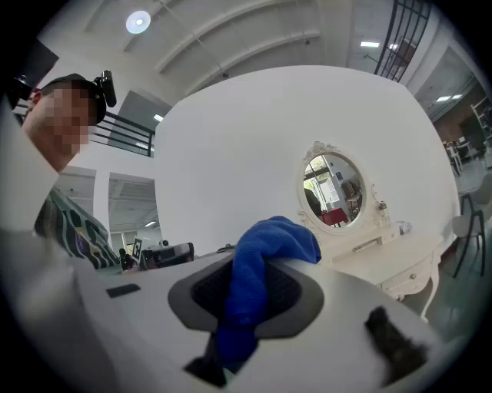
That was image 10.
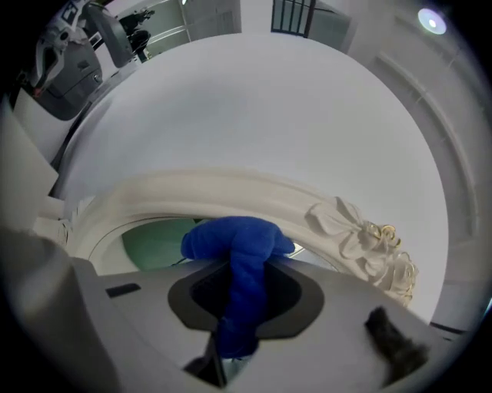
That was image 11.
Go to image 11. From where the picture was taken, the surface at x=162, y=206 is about 0.09 metres away.
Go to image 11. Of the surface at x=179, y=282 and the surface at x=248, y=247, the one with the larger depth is the surface at x=248, y=247.
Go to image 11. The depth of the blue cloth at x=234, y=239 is 0.09 metres.
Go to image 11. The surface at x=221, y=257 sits 0.09 metres from the camera.
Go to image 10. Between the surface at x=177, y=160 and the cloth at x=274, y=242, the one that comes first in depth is the cloth at x=274, y=242.
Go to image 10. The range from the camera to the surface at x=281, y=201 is 0.89 metres.
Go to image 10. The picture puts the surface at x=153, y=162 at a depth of 1.74 metres.
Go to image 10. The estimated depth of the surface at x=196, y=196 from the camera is 1.24 metres.
